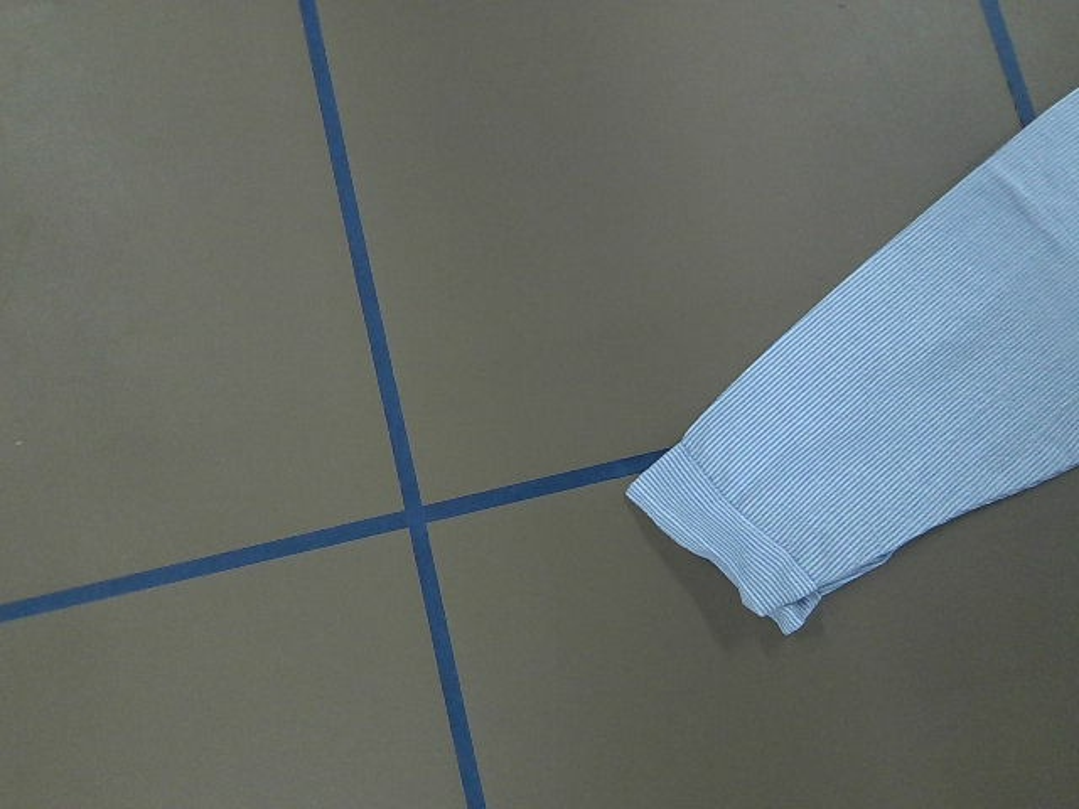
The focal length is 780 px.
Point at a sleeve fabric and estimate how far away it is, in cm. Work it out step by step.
Position in the image: (916, 403)
Edges: (843, 281), (1020, 489)
Size in pixels = sqrt((1020 - 843)**2 + (489 - 281)**2) = 273 px
Physical size ~ 14.8 cm
Distance from the camera = focal length * physical size / size in pixels = 780 * 14.8 / 273 = 42.3 cm
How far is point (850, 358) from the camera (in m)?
0.44
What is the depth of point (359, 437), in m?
0.45
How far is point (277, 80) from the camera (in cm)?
47.3
